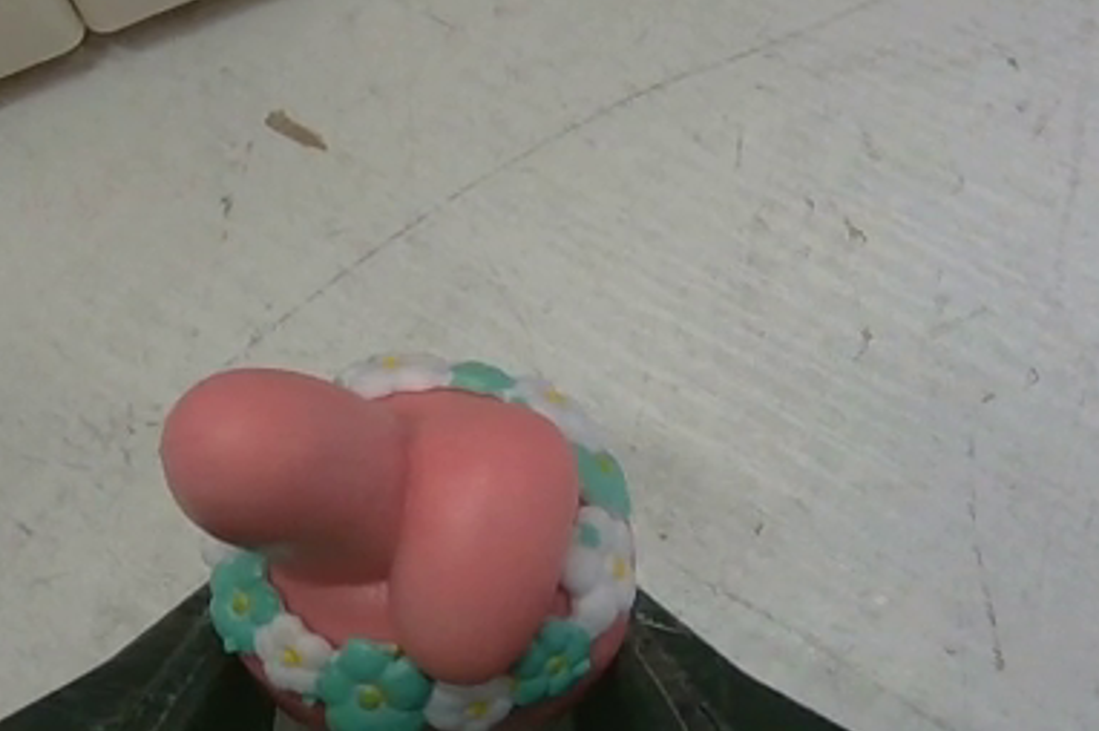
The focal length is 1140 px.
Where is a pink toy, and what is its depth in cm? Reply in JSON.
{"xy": [418, 519], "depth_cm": 9.6}
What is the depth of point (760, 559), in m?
0.15
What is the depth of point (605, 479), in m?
0.11
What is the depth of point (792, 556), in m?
0.15
